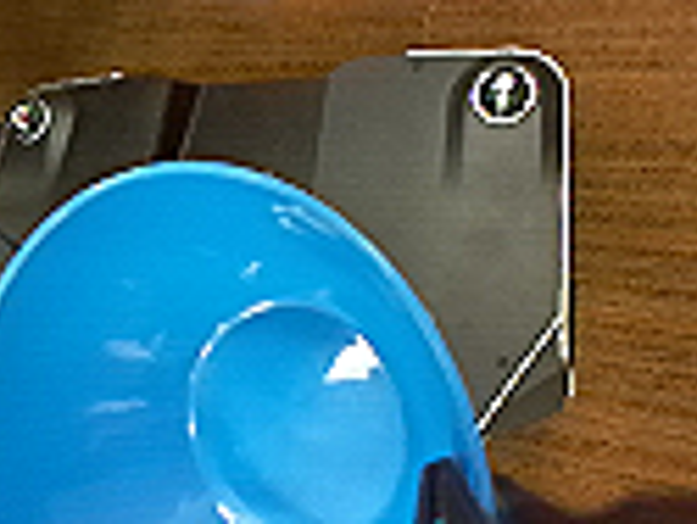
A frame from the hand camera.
How far does the camera sit from the blue bowl at (197, 365), in inches?
7.6 inches from the camera.
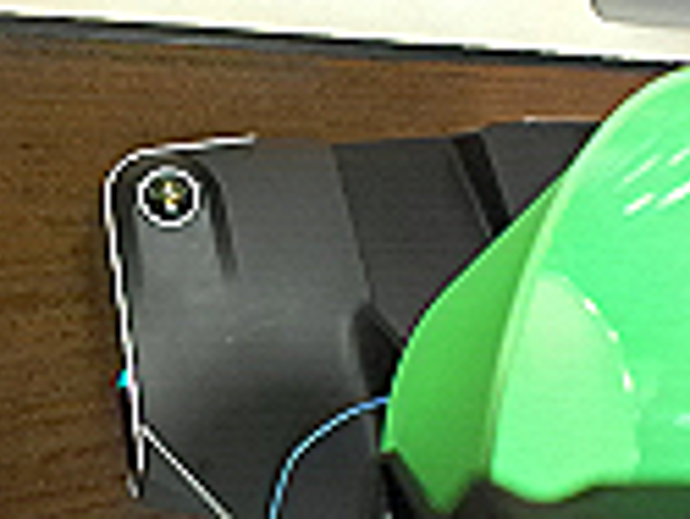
How far does the camera sit from the green bowl at (637, 300), in inches?
7.6 inches from the camera.
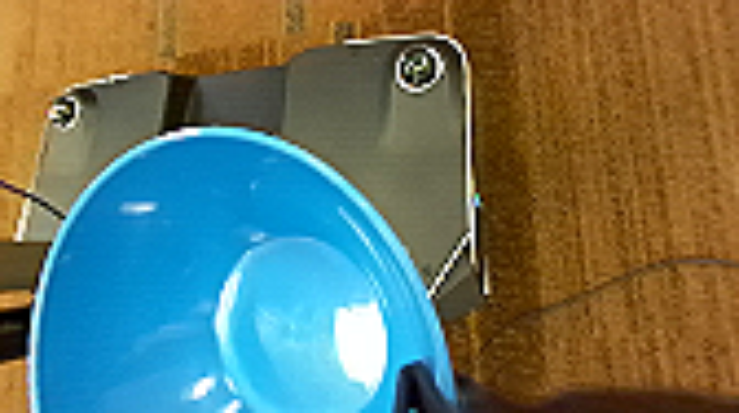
How far does the camera sit from the blue bowl at (230, 283), in inches?
7.9 inches from the camera.
